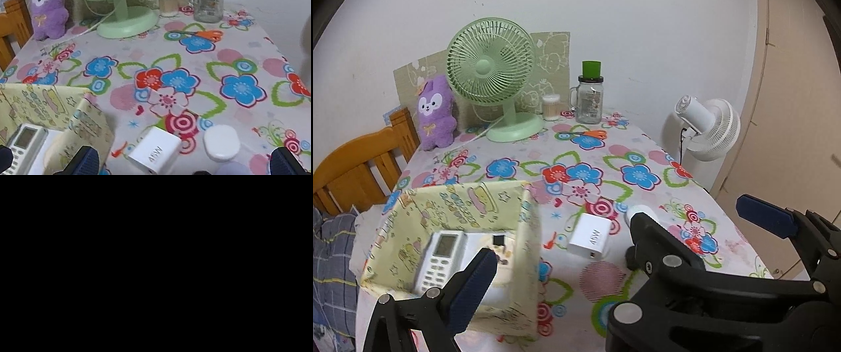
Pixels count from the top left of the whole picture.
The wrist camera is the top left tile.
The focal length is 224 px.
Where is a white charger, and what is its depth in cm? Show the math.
Location: (154, 157)
Opposite edges: (139, 139), (173, 162)
Size in the image = sqrt((173 - 139)^2 + (162 - 139)^2) = 41 px
Actual size ≈ 5.1 cm
Depth = focal length * actual size / size in the image = 224 * 5.1 / 41 = 27.9 cm
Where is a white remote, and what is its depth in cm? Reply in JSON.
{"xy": [21, 147], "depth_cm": 25.9}
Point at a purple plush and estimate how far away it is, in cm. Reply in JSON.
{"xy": [46, 2], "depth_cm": 51.5}
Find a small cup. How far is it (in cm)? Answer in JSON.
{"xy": [168, 2], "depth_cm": 59.1}
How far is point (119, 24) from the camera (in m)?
0.549
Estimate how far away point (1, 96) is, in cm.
26.9
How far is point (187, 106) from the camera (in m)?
0.351
